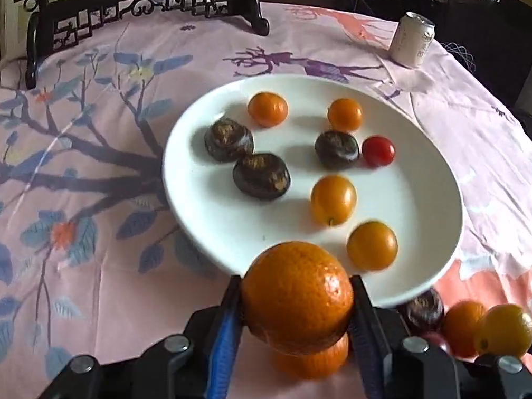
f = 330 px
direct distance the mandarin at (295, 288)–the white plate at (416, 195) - 22 cm.
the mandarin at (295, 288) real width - 4 cm.
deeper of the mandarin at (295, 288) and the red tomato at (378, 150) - The red tomato.
